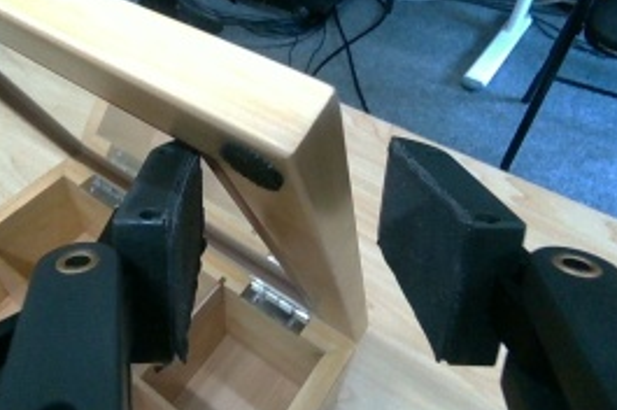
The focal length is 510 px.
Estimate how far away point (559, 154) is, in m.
1.309
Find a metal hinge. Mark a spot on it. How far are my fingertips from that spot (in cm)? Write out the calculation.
Where the fingertips would meet: at (283, 185), depth ≈ 11.2 cm
Metal hinge: at (266, 299), depth ≈ 28.1 cm
Ahead = object depth - fingertip depth = 28.1 - 11.2 = 16.9 cm
Right of the fingertips ≈ 0.4 cm
Down from the fingertips ≈ 7.3 cm
Total distance = √(ahead² + right² + down²) = √(16.9² + 0.4² + 7.3²) = 18.4 cm
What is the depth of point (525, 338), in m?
0.067
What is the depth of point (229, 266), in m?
0.293
